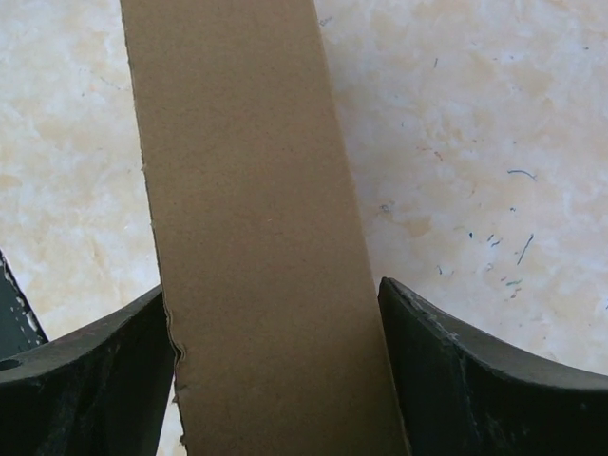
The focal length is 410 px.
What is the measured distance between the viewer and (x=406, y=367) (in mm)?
118

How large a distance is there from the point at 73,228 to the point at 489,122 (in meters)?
0.324

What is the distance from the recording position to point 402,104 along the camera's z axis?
31.0 cm

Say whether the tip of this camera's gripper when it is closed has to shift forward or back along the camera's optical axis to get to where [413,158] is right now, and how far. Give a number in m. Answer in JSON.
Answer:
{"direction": "forward", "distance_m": 0.156}

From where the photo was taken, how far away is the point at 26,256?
0.310 m

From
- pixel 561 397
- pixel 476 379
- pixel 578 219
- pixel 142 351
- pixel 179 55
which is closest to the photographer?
pixel 561 397

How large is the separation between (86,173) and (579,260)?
1.216 ft

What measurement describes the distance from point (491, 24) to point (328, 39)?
0.409 feet

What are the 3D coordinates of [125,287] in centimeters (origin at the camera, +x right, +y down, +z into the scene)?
(-13.3, 4.4, 30.3)

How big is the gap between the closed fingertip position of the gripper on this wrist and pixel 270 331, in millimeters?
32

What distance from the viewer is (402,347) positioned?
0.400ft

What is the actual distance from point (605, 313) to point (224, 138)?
0.296 meters

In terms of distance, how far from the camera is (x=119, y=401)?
0.087 m

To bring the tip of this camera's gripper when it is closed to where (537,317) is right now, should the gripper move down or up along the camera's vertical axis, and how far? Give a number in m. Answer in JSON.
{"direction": "down", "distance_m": 0.041}

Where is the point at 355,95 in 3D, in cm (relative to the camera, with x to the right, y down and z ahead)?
(3.9, -10.0, 31.3)

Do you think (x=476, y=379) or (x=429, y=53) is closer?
(x=476, y=379)

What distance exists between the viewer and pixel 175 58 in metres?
0.129

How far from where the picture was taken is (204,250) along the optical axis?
119 mm

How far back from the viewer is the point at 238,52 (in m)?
0.133

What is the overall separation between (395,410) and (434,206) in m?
0.205

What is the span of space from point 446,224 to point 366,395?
0.205 meters

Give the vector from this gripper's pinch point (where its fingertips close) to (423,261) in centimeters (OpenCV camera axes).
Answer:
(9.3, 0.3, 14.7)

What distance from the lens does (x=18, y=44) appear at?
0.331m

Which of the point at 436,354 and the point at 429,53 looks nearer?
the point at 436,354

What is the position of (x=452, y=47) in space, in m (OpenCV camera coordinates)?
(0.113, -0.137, 0.314)

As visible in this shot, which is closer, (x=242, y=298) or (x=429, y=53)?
(x=242, y=298)

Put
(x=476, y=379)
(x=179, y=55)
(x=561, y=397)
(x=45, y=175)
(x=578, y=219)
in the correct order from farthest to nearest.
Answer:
1. (x=45, y=175)
2. (x=578, y=219)
3. (x=179, y=55)
4. (x=476, y=379)
5. (x=561, y=397)
